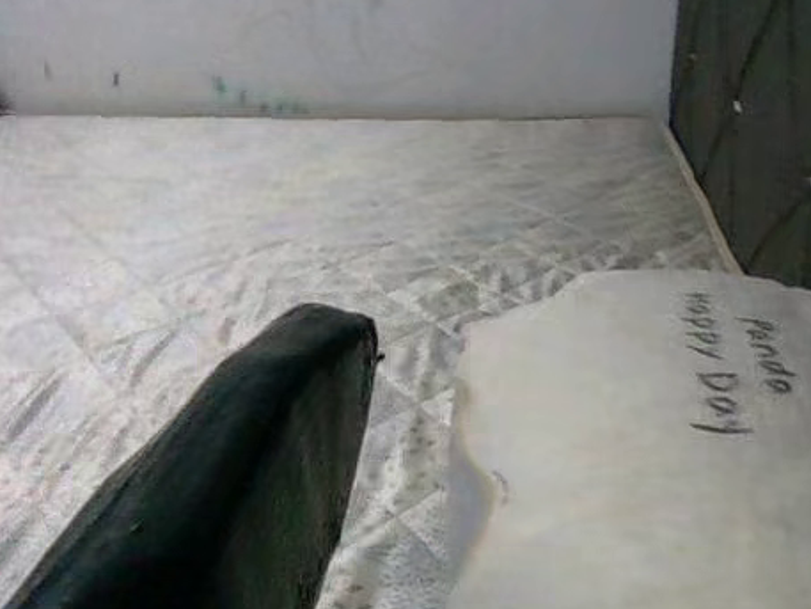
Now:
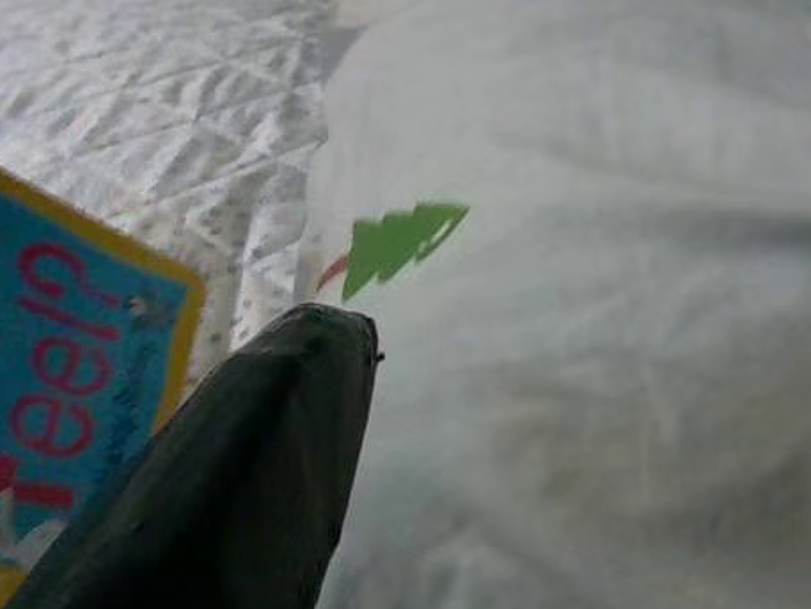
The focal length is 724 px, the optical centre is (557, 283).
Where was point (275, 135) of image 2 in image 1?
[400, 483]
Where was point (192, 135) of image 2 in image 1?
hidden
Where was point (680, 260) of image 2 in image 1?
out of view
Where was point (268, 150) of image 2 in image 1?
[393, 505]
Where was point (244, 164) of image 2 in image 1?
[370, 526]
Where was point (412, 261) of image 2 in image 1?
out of view
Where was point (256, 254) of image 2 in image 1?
out of view
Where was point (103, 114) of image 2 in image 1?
hidden
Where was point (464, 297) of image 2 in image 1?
out of view
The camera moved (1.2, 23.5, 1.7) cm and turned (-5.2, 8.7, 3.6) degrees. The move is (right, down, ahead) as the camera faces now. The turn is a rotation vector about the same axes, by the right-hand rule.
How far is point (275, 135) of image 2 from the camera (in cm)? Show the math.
Same point in image 1: (400, 483)
Lens distortion: small
Without the rotation = (400, 483) rotated by (5.2, -8.7, -3.6) degrees = (296, 434)
Parallax in y = 434 − 135 = 299 px
Pixels from centre = 434 − 283 = 151 px
Depth = (focal length × move down − pixels from centre × move ahead) / parallax = (724 × 23.5 − 151 × 1.7) / 299 = (17014 − 256.7) / 299 = 16757.3 / 299 = 56.0 cm
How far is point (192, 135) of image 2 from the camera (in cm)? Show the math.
Same point in image 1: hidden, so can't triangulate
Estimated depth ≈ 55.7 cm
